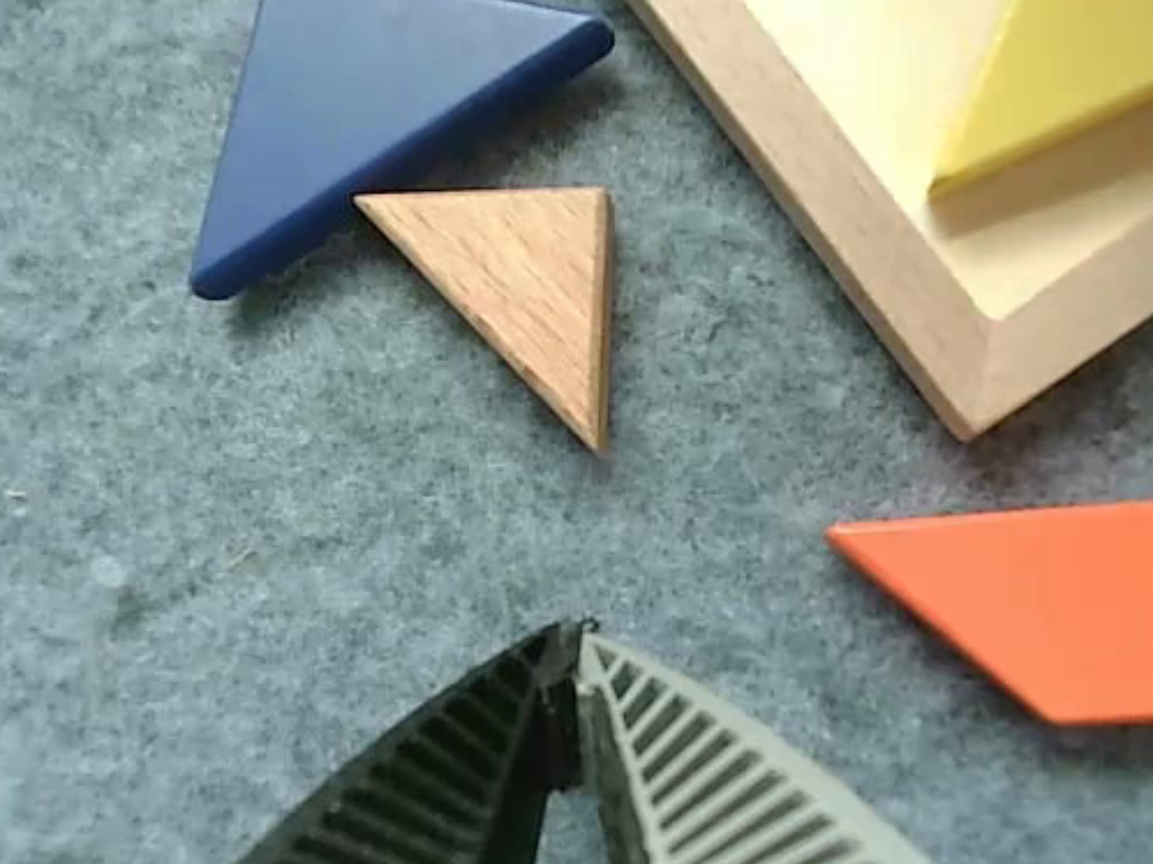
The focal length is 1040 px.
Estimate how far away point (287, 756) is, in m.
0.141
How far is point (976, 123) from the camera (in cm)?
12.7
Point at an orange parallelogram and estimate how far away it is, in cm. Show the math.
Pixel: (1121, 604)
Opposite edges: (1097, 504), (1110, 720)
Apparent size = sqrt((1110 - 1097)^2 + (720 - 504)^2) = 216 px
True size ≈ 2.5 cm
Distance = focal length * true size / apparent size = 1040 * 2.5 / 216 = 12.0 cm
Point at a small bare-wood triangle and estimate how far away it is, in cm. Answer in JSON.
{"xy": [507, 280], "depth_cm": 13.3}
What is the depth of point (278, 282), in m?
0.148
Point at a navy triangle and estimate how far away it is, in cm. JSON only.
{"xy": [370, 93], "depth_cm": 13.7}
